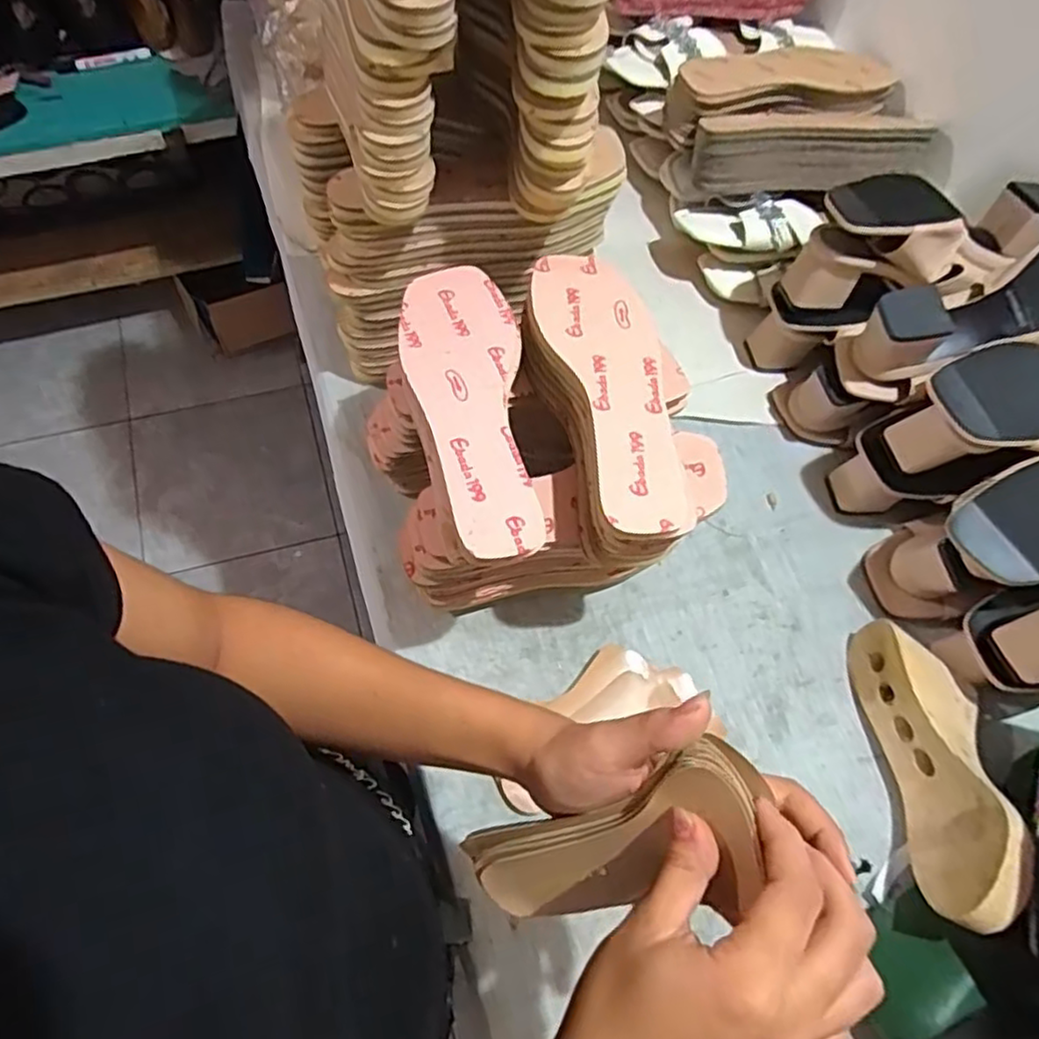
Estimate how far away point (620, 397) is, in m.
0.478
